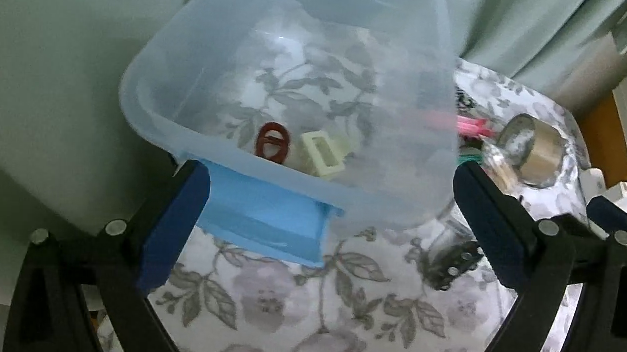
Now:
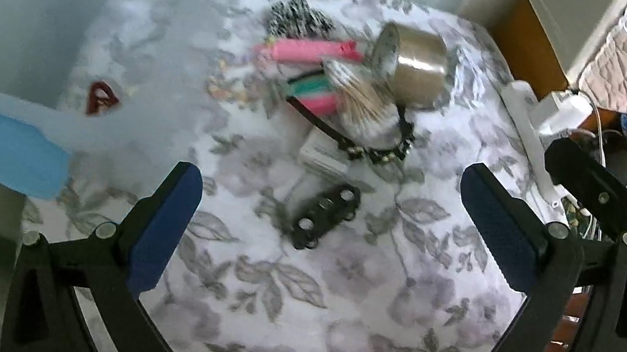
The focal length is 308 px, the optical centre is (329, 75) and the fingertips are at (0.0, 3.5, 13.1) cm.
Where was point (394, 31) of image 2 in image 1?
[527, 121]
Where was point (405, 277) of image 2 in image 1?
[500, 317]
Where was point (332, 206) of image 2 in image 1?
[469, 258]
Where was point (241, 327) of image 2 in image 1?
out of view
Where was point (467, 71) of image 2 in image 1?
[570, 161]
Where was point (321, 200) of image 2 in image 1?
[461, 253]
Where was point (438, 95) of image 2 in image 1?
[547, 178]
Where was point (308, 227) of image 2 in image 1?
[454, 273]
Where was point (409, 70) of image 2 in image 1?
[536, 157]
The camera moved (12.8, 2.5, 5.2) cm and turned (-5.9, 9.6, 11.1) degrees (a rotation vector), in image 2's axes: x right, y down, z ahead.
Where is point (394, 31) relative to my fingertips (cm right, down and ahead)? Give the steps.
Same point in image 1: (527, 121)
Lens distortion: too large to triangulate
Depth by eye ~ 30.4 cm
Right of the camera ~ 6.6 cm
Down from the camera ~ -4.5 cm
From the fingertips = (right, down, depth) - fingertips = (6.6, -4.5, 30.4) - (0.0, 3.5, 13.1) = (6.6, -8.0, 17.3) cm
Between the fingers? no
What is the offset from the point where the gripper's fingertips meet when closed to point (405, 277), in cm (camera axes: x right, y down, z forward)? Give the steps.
Same point in image 1: (500, 317)
Lens distortion: too large to triangulate
Depth by eye ~ 22.9 cm
Right of the camera ~ 6.9 cm
Down from the camera ~ 18.3 cm
From the fingertips = (right, down, depth) - fingertips = (6.9, 18.3, 22.9) - (0.0, 3.5, 13.1) = (6.9, 14.8, 9.8) cm
Between the fingers? no
